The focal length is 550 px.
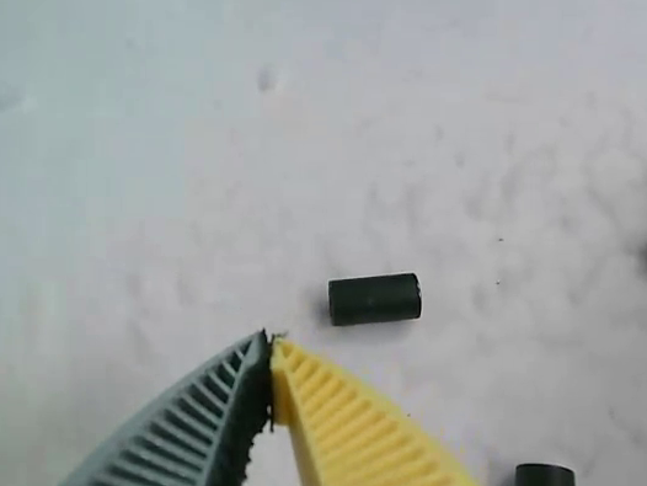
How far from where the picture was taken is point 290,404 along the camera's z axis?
11.2 centimetres

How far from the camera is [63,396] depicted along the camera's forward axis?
21.1 centimetres

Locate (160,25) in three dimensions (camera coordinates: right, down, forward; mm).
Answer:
(-93, -124, 312)

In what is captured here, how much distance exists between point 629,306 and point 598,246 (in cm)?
2.6

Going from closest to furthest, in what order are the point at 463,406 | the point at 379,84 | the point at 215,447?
1. the point at 215,447
2. the point at 463,406
3. the point at 379,84

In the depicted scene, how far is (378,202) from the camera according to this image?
0.799ft

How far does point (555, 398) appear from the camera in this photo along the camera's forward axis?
0.661ft

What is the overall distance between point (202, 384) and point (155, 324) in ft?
0.402

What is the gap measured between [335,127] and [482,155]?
0.069m

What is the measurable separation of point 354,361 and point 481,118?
0.428 ft

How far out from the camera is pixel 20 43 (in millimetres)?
315

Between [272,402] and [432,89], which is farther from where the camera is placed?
[432,89]

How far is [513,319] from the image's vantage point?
0.215 m

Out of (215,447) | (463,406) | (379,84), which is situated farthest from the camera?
(379,84)

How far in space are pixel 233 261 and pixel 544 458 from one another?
0.450ft

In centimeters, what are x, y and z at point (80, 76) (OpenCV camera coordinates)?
(-13.2, -9.0, 29.7)

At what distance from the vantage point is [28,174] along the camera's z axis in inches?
10.51

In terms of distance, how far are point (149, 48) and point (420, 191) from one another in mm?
172

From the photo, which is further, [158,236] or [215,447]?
[158,236]

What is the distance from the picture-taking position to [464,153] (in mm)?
253

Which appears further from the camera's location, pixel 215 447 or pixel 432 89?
pixel 432 89

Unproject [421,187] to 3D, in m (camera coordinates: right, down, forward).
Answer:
(0.043, -0.024, 0.246)

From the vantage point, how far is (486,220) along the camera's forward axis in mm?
236
